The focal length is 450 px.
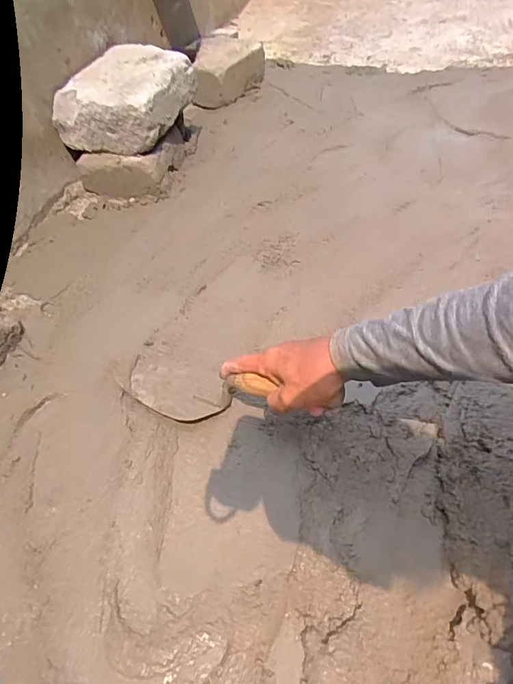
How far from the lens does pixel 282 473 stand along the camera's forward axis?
0.495 m

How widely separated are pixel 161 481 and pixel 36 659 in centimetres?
18.0

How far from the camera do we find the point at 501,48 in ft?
4.748

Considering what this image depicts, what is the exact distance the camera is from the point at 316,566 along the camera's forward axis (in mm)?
438

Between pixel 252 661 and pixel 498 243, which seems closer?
pixel 252 661

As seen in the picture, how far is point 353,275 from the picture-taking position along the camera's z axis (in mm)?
699

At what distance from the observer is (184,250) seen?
0.772 m

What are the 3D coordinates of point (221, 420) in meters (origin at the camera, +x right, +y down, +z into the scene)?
(-0.042, 0.095, 0.550)

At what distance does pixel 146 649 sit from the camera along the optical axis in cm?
38.6

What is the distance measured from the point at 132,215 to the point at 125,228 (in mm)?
43

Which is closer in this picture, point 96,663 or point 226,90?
point 96,663

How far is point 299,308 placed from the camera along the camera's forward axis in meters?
0.655

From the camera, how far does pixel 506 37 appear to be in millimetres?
1536

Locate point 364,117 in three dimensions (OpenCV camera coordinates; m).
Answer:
(0.262, -0.544, 1.098)

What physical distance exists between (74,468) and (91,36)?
0.944m

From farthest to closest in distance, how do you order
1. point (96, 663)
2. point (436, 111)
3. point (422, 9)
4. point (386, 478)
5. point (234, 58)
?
point (422, 9)
point (234, 58)
point (436, 111)
point (386, 478)
point (96, 663)

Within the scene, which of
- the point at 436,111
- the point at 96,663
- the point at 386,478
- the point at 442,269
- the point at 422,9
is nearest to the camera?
the point at 96,663

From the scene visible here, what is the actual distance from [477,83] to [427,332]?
47.45 inches

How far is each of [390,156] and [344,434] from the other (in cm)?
69.7

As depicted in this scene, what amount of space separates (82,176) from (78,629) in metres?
0.782

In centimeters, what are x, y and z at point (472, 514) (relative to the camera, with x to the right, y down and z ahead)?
(21.4, 17.1, 44.7)

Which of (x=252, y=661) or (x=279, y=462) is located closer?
(x=252, y=661)

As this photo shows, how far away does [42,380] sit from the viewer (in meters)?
0.588
